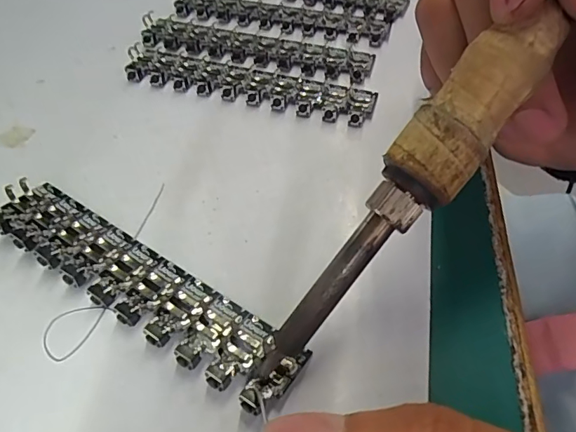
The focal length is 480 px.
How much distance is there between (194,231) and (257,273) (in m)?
0.028

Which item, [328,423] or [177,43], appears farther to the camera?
[177,43]

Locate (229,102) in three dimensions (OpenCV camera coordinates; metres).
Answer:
(-0.025, -0.048, 0.206)

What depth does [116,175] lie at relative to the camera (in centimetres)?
18.3

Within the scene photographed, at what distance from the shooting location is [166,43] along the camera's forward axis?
22.8 cm

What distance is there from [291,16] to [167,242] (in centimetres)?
13.9

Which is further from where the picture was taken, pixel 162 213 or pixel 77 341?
pixel 162 213

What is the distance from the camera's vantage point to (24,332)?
5.64 inches

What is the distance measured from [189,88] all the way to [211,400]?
13.3 centimetres

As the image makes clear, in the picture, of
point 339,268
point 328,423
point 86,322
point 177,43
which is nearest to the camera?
point 328,423

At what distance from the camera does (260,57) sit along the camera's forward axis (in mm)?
221

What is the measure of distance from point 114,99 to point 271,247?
0.333 feet

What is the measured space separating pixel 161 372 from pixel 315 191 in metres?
0.080

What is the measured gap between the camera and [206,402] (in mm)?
130

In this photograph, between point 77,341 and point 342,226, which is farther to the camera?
point 342,226

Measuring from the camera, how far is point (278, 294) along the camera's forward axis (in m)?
0.149

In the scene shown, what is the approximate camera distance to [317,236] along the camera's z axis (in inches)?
6.44

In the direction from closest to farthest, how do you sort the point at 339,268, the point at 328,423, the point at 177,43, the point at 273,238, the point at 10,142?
the point at 328,423 → the point at 339,268 → the point at 273,238 → the point at 10,142 → the point at 177,43

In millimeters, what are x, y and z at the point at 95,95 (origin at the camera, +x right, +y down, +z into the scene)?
(-82, -51, 209)

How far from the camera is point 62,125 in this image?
199mm

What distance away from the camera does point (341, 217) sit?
0.167 metres

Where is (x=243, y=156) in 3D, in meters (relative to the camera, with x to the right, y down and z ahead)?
(-0.017, -0.023, 0.188)

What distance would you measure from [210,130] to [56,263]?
7.8cm
